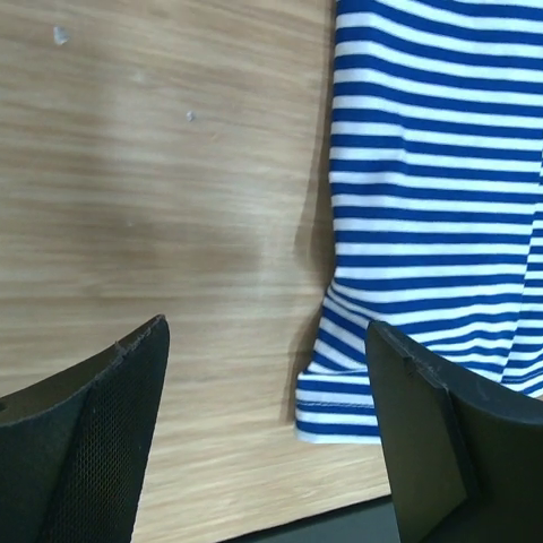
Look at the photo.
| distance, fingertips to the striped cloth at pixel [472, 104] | 13.1 centimetres |
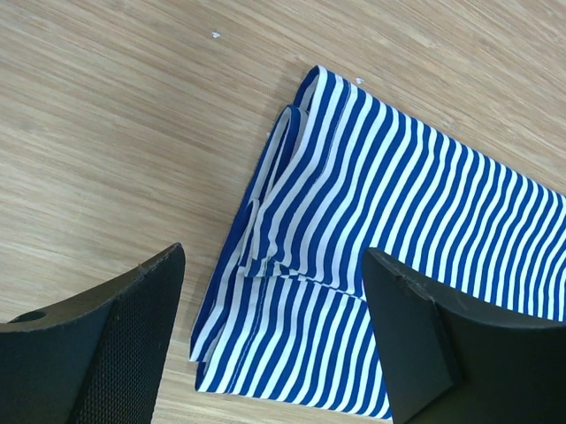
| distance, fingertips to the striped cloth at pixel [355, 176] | 7.2 centimetres |
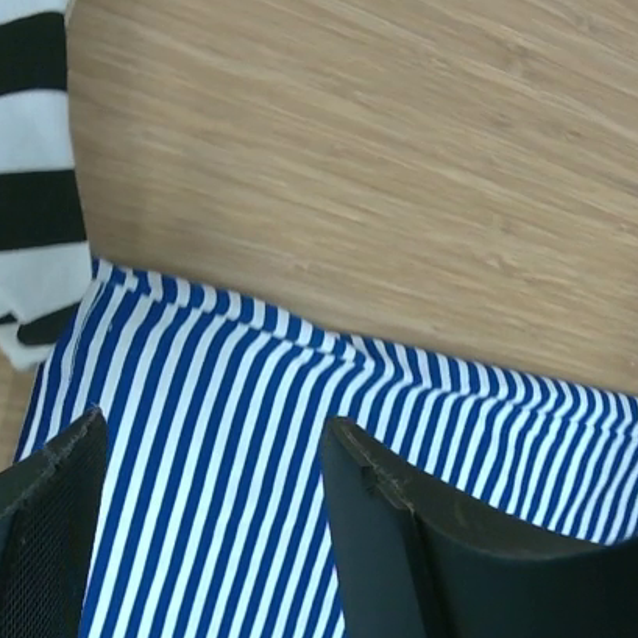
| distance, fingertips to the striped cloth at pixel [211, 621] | 13.9 centimetres |
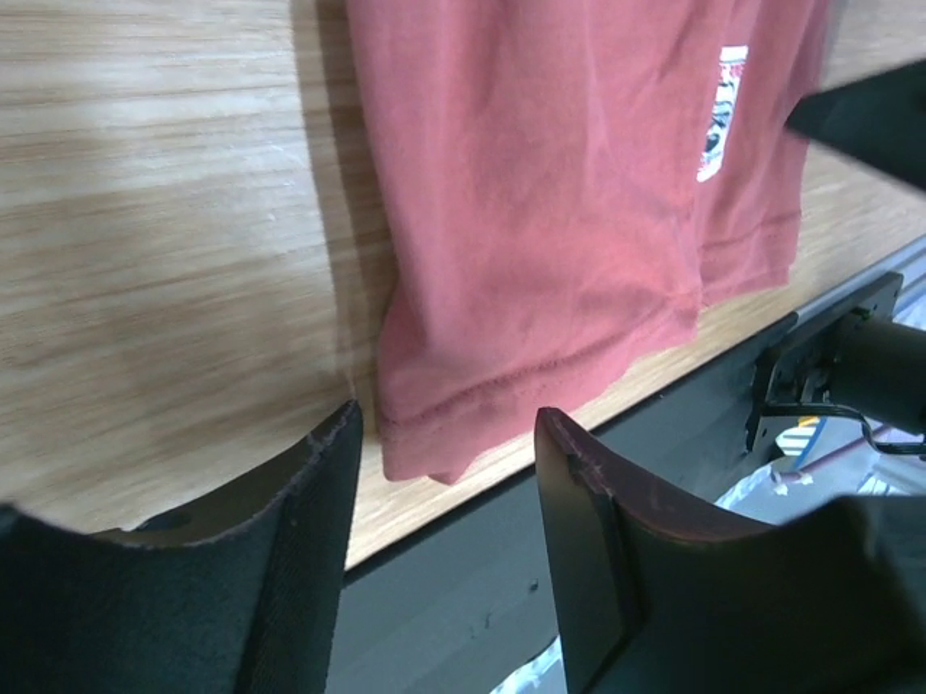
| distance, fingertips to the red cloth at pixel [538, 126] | 7.6 centimetres |
